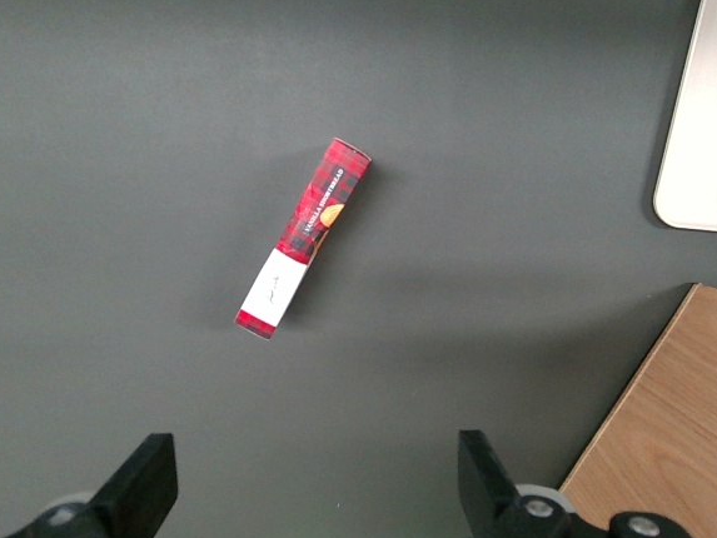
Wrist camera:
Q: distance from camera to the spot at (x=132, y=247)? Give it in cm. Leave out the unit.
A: 54.2
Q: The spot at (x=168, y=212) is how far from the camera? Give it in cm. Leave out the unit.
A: 53.4
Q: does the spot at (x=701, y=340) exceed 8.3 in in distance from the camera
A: Yes
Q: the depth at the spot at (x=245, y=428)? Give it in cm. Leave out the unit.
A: 60.3
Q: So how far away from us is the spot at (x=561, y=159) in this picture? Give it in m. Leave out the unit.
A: 0.531
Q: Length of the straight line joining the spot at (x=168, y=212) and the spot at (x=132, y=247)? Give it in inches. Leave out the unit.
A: 2.4
